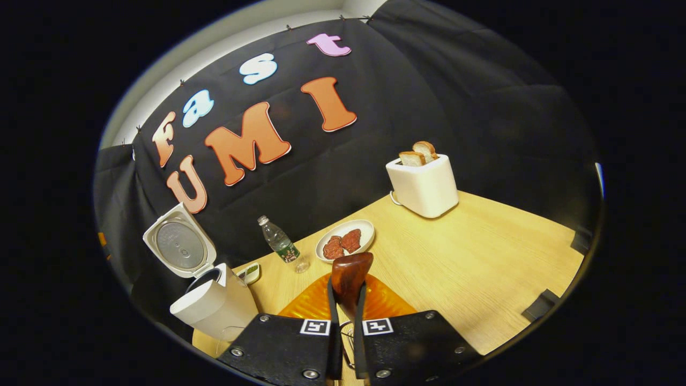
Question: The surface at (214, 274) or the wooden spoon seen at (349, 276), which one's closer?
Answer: The wooden spoon seen at (349, 276).

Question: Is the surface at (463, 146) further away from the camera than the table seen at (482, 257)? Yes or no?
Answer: Yes.

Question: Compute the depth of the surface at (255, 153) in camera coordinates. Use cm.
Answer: ~64.6 cm.

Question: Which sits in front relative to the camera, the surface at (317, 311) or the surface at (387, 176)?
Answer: The surface at (317, 311).

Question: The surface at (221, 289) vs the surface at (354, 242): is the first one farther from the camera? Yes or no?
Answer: No.

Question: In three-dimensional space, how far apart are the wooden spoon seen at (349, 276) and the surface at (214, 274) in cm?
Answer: ~50.0 cm.

